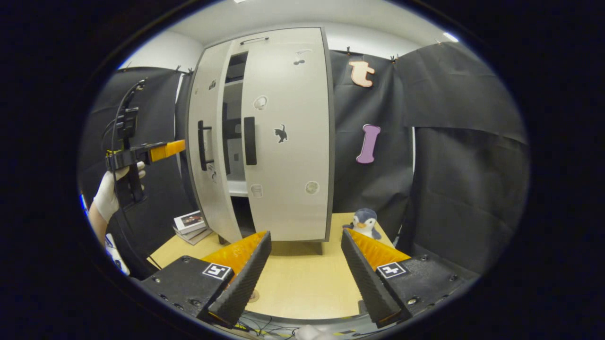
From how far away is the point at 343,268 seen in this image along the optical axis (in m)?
0.47

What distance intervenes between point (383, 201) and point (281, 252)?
84.6 cm

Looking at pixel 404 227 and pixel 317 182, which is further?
pixel 404 227

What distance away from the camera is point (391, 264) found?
0.07 metres

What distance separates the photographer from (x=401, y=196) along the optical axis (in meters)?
0.99

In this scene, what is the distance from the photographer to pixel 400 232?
0.98m

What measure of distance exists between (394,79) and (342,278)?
4.545ft

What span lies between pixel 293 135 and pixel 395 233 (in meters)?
1.31

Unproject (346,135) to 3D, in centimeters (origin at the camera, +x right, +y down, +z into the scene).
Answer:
(27.4, -27.3, 90.6)

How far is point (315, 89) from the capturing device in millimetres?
368

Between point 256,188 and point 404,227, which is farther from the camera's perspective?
point 404,227

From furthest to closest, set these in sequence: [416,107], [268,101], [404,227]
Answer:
[404,227] > [416,107] > [268,101]

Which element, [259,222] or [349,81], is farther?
[349,81]

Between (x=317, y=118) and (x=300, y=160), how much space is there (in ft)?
0.47

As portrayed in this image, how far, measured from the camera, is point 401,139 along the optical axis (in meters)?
0.87

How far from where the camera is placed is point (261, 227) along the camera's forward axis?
497 millimetres

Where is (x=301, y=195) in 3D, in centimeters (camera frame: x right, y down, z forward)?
(-0.7, 7.5, 46.1)

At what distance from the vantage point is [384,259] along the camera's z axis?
0.263 ft

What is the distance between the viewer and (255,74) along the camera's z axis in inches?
13.53

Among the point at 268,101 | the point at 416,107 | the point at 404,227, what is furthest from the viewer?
the point at 404,227

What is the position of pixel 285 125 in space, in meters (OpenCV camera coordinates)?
(-0.050, -0.150, 0.397)

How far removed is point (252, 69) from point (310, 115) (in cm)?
25.8

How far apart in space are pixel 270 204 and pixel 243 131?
265 millimetres
